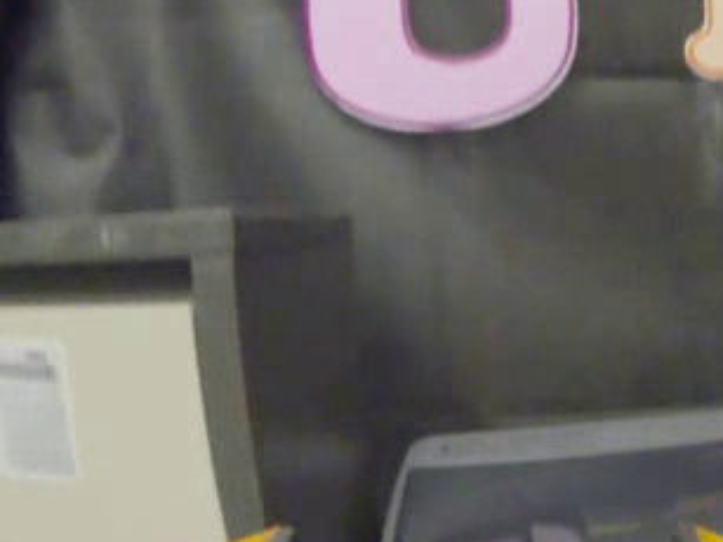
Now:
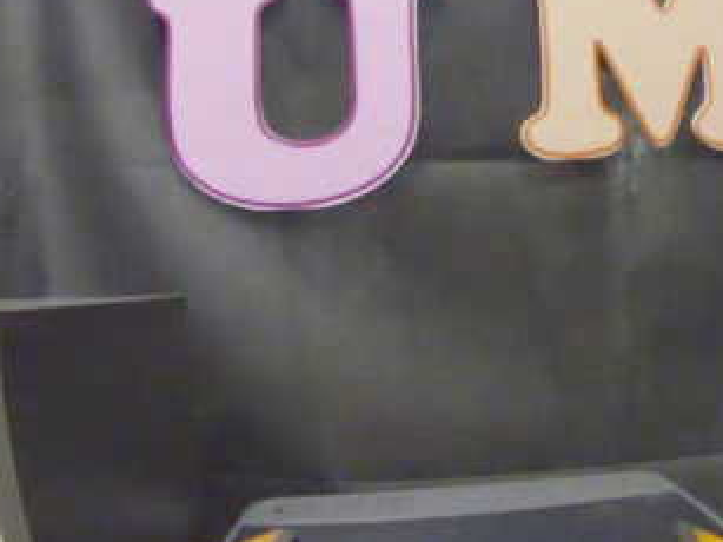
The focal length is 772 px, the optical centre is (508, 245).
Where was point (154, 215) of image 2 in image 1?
[292, 138]
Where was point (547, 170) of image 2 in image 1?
[706, 91]
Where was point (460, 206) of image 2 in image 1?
[615, 127]
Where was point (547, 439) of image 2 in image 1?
[705, 372]
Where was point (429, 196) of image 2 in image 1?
[585, 117]
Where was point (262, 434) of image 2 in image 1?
[413, 369]
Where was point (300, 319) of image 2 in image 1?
[456, 246]
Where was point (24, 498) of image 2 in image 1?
[247, 441]
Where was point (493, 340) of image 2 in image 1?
[655, 269]
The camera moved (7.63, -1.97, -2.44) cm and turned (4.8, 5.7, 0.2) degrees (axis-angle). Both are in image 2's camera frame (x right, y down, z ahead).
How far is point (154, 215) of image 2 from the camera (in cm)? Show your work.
Same point in image 1: (292, 138)
Lens distortion: too large to triangulate
Depth ≈ 63.6 cm
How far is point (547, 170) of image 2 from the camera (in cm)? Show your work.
Same point in image 1: (706, 91)
Lens distortion: too large to triangulate
Depth ≈ 72.4 cm
